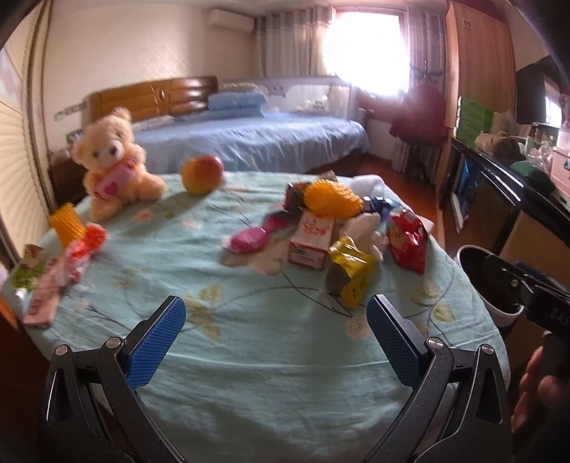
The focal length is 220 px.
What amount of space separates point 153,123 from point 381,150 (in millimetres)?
2637

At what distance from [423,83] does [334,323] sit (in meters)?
2.52

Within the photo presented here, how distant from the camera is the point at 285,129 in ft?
3.10

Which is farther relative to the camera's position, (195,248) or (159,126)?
(159,126)

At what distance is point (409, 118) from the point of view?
1698mm

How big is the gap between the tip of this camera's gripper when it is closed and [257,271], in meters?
0.13

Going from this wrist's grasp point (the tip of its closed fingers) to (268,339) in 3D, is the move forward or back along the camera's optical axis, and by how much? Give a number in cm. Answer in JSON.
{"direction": "forward", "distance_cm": 5.3}

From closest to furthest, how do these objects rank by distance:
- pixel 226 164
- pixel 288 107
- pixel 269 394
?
1. pixel 269 394
2. pixel 226 164
3. pixel 288 107

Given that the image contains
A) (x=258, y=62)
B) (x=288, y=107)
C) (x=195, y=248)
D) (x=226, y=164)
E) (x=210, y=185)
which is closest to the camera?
(x=195, y=248)

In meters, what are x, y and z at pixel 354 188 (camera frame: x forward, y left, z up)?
(0.389, -0.151, 0.087)

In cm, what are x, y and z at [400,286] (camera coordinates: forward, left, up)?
(23.3, -15.5, -6.4)

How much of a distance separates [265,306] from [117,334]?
163 millimetres

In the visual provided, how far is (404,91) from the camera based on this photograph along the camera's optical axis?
5.932 feet

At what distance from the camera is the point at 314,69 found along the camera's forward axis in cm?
224.9

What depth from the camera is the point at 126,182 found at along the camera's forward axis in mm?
347

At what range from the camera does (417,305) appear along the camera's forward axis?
0.678ft

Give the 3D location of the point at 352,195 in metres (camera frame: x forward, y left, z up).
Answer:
(0.308, -0.116, 0.058)

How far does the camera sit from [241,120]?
1.54m

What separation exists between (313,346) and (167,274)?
0.614ft

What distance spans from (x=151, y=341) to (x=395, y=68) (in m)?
2.96

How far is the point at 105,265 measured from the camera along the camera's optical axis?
24.7cm

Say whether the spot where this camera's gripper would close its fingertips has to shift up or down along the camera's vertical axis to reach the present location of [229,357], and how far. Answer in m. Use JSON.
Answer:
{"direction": "down", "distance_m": 0.072}

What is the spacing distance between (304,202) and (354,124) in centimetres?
170.4

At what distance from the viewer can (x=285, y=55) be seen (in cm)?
236.4

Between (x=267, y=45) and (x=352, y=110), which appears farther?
(x=267, y=45)

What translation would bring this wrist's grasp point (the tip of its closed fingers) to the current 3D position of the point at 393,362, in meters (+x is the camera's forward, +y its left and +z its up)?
(-0.059, -0.051, -0.019)

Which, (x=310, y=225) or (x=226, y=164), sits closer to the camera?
(x=310, y=225)
